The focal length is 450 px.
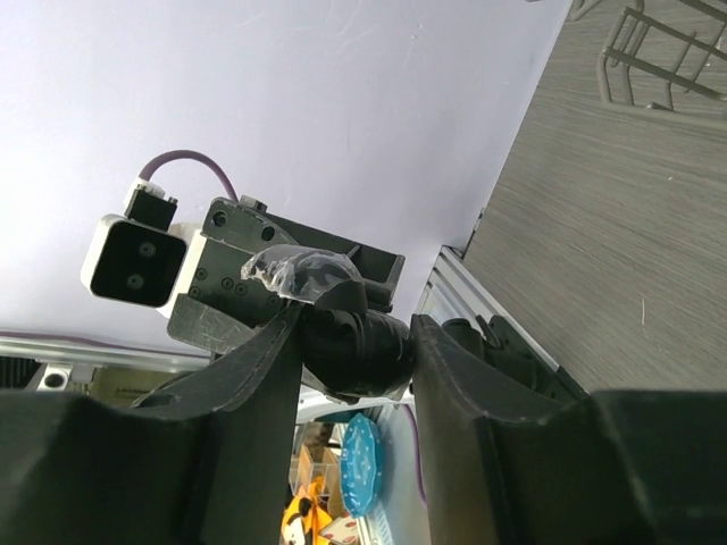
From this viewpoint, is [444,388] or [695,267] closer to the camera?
[444,388]

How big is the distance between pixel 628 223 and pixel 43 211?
0.727 metres

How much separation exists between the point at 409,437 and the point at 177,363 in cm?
75.1

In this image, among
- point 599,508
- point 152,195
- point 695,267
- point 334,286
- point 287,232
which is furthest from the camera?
point 695,267

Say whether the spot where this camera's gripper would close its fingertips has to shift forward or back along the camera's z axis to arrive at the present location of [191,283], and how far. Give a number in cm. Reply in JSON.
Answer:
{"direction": "forward", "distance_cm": 8.0}

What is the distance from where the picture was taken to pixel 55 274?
65.0cm

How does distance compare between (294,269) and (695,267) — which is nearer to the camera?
(294,269)

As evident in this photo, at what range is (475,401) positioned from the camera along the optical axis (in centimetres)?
7.5

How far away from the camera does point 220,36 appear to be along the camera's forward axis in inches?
22.16

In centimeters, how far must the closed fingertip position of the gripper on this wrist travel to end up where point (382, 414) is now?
75.8

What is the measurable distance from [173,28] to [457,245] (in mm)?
531

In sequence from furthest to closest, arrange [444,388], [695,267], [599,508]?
1. [695,267]
2. [444,388]
3. [599,508]

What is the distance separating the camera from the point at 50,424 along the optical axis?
32 mm

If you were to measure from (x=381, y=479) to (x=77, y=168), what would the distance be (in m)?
0.701

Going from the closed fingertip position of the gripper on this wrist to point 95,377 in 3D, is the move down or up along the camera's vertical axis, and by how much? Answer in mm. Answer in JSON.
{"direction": "down", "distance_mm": 154}

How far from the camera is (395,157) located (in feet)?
2.253

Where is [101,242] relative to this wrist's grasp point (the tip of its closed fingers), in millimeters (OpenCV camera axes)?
(-129, -33, 71)

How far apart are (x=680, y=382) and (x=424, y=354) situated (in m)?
0.364

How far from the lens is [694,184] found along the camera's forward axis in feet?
1.245

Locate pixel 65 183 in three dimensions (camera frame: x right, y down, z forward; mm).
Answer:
(-408, -121, 599)

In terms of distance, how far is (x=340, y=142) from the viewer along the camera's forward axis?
65.8 centimetres

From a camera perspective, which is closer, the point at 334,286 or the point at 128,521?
the point at 128,521

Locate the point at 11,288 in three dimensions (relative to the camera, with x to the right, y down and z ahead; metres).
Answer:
(-0.519, 0.025, 0.646)

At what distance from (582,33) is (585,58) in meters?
0.041

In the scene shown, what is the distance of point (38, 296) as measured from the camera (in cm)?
66.0

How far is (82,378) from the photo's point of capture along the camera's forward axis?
701 mm

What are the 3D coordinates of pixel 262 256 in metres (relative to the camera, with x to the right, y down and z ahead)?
(-0.034, -0.005, 0.148)
